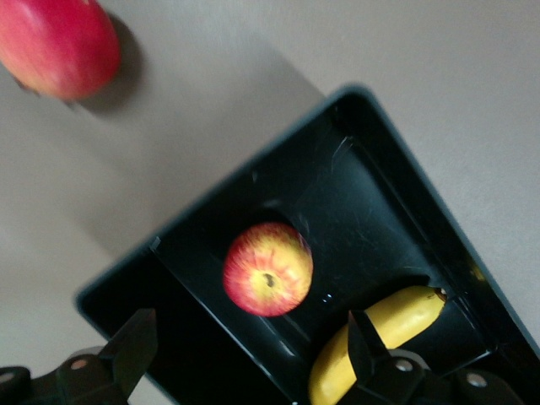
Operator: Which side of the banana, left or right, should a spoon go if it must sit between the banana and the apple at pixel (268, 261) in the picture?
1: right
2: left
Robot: 2
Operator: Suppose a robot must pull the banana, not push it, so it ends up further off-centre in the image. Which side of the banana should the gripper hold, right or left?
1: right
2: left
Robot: 1
